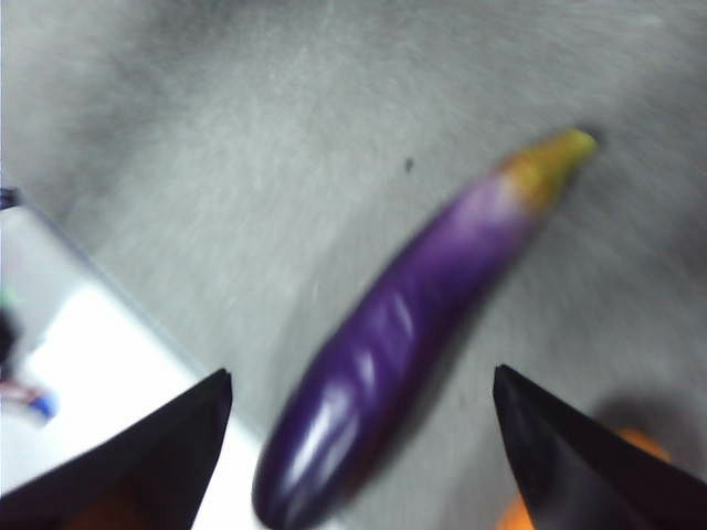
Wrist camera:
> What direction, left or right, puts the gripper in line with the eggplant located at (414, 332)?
right
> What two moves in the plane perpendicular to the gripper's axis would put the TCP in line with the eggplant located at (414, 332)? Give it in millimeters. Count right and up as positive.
20, -26
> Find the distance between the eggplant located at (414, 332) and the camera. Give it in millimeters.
200
